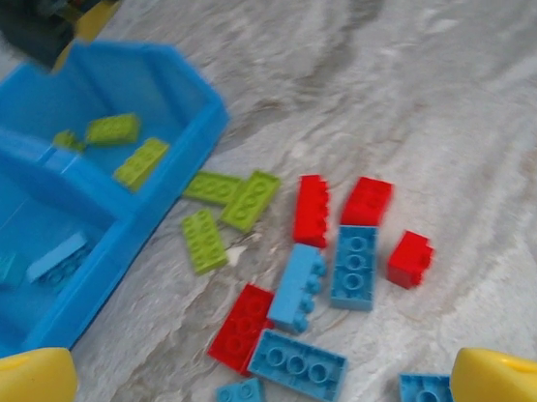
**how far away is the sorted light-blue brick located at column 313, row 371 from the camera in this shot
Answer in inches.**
It's roughly 10.3in from the lens.

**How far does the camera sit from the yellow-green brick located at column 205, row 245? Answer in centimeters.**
The depth is 35.4cm.

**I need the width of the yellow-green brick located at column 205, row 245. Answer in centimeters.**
3.0cm

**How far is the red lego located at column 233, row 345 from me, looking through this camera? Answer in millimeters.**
It's 286mm away.

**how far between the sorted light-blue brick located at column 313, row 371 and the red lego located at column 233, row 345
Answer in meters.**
Best guess: 0.062m.

